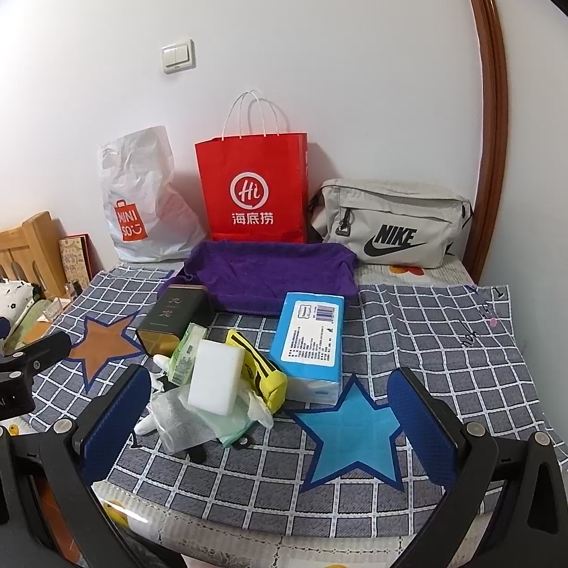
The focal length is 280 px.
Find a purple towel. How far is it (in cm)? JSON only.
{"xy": [270, 273], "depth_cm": 58.4}
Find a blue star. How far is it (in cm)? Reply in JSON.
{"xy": [347, 432], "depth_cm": 28.9}
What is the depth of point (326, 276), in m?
0.560
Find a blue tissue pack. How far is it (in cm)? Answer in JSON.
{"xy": [311, 337], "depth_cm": 35.2}
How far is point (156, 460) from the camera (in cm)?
26.7
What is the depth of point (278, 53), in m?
0.488
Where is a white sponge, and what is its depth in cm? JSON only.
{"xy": [215, 377], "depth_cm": 29.4}
